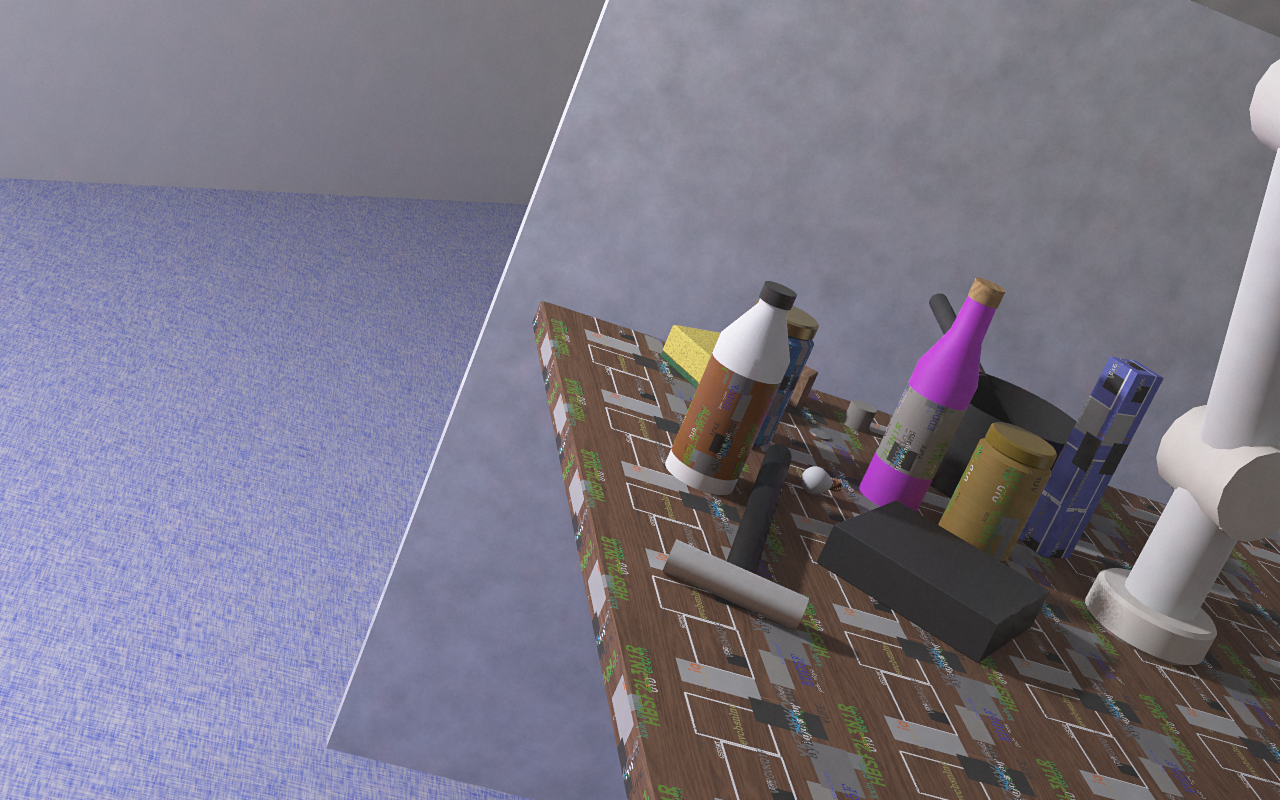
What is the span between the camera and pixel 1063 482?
1.672 meters

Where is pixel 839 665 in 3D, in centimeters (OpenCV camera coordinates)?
(14.8, 19.8, 128.8)

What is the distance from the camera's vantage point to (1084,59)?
2.025 metres

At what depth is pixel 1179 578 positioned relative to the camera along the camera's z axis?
1545 millimetres

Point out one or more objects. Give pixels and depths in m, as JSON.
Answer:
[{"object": "jar", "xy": [999, 489], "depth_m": 1.581}, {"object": "box", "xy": [933, 579], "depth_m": 1.411}]

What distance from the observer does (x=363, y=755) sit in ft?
7.446

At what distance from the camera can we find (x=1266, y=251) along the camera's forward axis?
144.0cm

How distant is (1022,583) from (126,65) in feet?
9.474

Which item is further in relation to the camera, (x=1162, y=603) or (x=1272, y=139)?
(x=1162, y=603)

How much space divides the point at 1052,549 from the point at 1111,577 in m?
0.098

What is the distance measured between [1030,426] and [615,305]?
515 mm

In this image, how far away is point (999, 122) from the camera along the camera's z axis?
204.2 cm

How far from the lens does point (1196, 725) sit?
1445 millimetres

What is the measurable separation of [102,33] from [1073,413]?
2.420 metres

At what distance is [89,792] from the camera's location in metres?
2.001

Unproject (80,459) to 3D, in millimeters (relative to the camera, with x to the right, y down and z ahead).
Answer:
(-877, 93, 2712)

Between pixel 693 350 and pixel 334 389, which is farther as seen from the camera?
pixel 334 389

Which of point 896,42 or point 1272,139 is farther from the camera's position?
point 896,42
